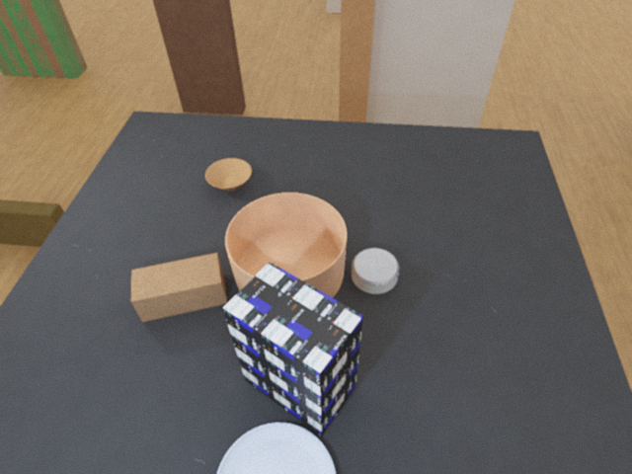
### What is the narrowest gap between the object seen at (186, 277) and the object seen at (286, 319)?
4.8 inches.

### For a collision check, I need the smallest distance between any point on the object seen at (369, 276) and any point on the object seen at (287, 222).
0.5 inches.

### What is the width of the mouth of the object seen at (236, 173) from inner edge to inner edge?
3.9 inches.

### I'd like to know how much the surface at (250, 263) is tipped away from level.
0°.

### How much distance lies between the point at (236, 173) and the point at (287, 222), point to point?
8.3 inches.

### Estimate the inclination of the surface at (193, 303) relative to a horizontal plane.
90°.

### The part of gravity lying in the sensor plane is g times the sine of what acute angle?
42°.

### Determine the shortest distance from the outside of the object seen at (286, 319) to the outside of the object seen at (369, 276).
6.2 inches.

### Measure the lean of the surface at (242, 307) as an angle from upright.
90°.

